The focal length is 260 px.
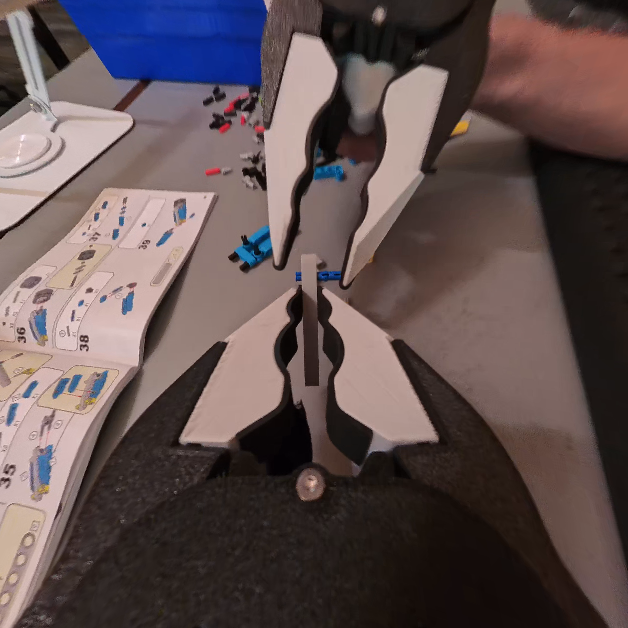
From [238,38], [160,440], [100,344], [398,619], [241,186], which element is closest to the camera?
[398,619]

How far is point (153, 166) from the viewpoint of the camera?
0.303m

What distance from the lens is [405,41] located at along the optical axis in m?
0.113

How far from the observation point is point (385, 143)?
4.78 inches

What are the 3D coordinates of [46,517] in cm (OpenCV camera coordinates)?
(-14.7, 11.2, 14.5)

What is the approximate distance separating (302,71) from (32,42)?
358mm

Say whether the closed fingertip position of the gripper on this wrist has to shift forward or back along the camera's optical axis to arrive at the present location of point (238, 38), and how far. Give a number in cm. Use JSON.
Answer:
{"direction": "forward", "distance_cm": 17.7}

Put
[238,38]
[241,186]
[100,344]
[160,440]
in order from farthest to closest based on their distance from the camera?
[238,38] → [241,186] → [100,344] → [160,440]

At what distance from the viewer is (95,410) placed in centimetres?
16.4

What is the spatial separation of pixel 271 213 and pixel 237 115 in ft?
1.003

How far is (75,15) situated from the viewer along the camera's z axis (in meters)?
0.343

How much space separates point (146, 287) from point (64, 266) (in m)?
0.084

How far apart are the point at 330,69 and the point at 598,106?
9.05 inches

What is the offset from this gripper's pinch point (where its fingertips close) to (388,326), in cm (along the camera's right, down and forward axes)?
(5.6, 2.4, 4.4)

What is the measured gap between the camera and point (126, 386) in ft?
0.613

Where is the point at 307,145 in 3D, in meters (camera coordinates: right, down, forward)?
(-0.003, -0.079, 0.123)

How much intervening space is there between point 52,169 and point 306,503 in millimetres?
443

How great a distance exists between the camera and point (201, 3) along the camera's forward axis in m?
0.307

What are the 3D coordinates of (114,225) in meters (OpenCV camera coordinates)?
(-0.195, -0.087, 0.258)

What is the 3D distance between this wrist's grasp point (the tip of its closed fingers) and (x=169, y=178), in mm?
252

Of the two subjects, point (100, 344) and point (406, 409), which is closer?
point (406, 409)

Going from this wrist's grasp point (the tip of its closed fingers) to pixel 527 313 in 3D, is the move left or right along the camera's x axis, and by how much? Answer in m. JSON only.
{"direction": "right", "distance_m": 0.159}

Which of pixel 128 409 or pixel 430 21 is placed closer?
pixel 430 21

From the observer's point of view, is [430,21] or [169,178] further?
[169,178]

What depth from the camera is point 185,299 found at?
0.715ft

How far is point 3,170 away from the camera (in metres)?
0.299

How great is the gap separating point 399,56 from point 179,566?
0.184 metres
